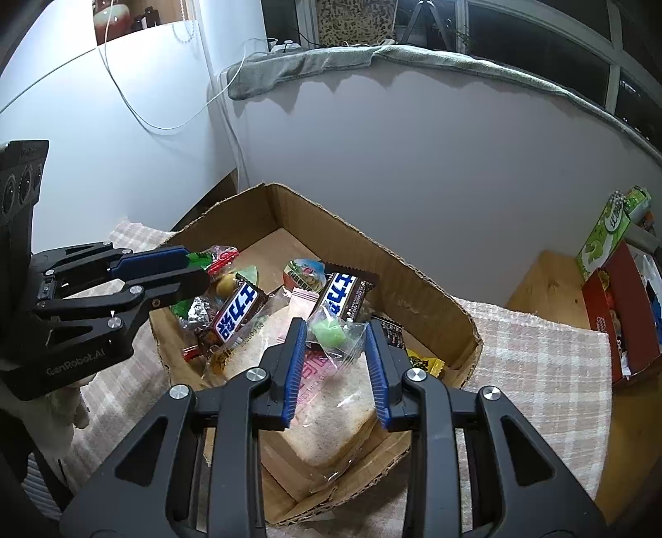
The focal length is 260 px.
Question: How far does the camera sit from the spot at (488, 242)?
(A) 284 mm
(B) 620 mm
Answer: B

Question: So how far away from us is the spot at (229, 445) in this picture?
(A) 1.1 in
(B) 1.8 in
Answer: B

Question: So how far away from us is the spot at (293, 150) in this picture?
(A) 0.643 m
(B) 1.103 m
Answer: A

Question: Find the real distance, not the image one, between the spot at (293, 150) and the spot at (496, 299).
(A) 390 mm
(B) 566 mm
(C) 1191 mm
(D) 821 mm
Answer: D

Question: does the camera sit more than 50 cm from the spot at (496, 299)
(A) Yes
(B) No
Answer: A

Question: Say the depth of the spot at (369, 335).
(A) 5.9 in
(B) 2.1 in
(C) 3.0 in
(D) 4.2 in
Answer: D

